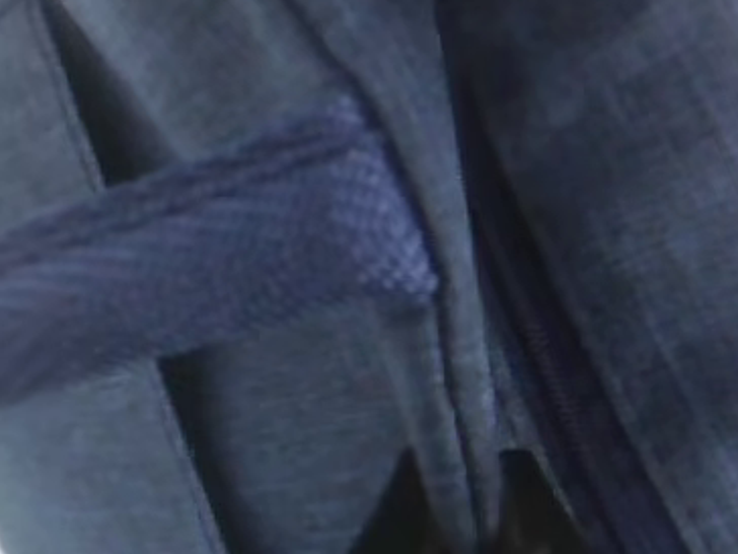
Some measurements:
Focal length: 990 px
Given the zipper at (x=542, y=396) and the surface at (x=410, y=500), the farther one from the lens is the zipper at (x=542, y=396).
